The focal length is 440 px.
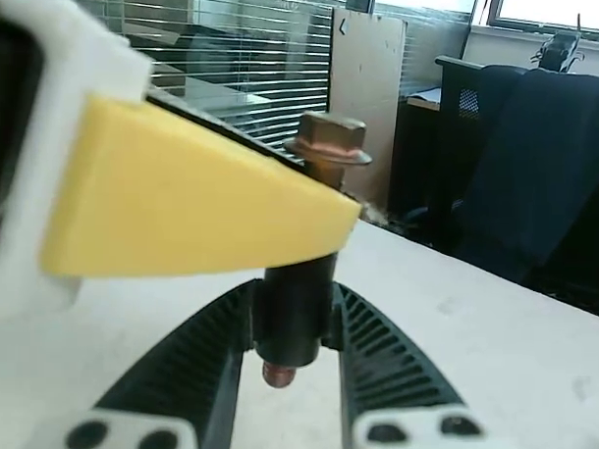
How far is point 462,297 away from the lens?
419mm

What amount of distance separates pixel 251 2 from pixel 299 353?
119.1cm

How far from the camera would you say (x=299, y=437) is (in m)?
0.258

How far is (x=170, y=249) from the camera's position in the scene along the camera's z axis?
6.7cm

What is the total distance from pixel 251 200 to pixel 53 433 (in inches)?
1.97

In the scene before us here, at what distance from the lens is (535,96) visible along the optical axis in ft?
1.489

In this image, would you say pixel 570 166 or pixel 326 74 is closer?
pixel 570 166

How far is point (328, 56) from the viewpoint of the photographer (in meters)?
1.417

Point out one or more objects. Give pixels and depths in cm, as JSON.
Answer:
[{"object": "black sleeve", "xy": [292, 304], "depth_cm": 11.9}]

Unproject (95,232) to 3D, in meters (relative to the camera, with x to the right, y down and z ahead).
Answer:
(-0.027, 0.001, 0.059)

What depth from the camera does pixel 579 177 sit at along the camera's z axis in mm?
456

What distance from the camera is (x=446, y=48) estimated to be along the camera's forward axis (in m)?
2.178

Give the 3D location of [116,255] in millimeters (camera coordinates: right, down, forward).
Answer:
(-25, 4, 61)

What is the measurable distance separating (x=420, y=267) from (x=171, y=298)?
25.3 cm

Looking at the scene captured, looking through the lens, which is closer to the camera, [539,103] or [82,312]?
[82,312]

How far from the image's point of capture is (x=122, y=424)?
0.076m

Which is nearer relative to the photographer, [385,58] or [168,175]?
[168,175]

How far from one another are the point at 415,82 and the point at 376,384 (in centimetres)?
211.0
